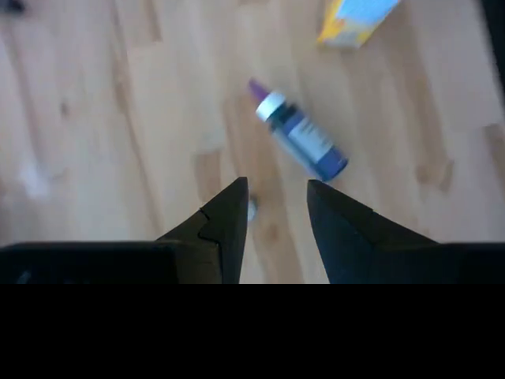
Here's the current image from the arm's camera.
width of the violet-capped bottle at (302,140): 1.3 inches.
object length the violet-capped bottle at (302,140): 4.7 inches.
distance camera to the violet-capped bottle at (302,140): 9.1 inches.
